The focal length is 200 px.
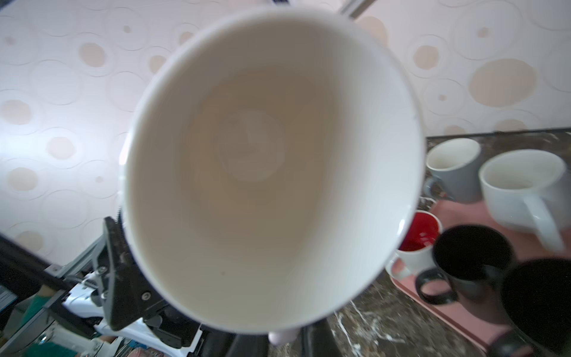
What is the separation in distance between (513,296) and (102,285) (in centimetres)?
39.9

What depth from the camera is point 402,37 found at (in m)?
0.503

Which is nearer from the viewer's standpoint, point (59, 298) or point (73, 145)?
point (59, 298)

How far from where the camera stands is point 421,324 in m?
0.064

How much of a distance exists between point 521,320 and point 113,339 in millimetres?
701

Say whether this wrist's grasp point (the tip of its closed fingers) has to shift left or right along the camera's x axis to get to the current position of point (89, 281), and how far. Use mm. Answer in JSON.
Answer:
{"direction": "left", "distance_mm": 343}

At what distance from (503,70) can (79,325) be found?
0.903 meters

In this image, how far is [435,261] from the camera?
26.8 cm

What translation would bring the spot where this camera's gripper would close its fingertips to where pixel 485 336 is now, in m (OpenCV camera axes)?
(0.262, 0.144, 0.165)

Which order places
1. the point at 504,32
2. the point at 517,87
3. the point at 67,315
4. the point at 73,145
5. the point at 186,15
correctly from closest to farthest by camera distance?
1. the point at 67,315
2. the point at 504,32
3. the point at 517,87
4. the point at 73,145
5. the point at 186,15

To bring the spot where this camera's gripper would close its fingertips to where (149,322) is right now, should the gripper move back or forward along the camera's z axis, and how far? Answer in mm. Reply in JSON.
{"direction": "back", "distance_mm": 24}

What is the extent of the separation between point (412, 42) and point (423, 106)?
0.586 feet

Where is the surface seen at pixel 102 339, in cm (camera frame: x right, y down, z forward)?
(-32.7, 27.2, 35.5)

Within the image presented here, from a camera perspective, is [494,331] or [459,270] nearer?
[494,331]

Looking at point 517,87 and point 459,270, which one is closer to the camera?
point 459,270

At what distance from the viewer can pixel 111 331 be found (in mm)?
324

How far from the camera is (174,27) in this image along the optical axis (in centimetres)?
60.0

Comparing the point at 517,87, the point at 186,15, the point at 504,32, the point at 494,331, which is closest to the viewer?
the point at 494,331

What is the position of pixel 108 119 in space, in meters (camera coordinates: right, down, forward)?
(-0.502, -0.151, 0.564)

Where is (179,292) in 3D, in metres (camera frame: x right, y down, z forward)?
(-0.030, 0.031, 0.057)

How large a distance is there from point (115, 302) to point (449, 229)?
38.7 centimetres

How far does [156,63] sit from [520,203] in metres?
0.849

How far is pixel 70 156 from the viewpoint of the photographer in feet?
1.782

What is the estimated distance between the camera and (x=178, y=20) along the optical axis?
602 mm

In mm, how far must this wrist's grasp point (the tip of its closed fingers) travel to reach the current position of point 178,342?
241

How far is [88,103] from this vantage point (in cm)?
54.6

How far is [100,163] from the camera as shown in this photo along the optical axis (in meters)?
0.568
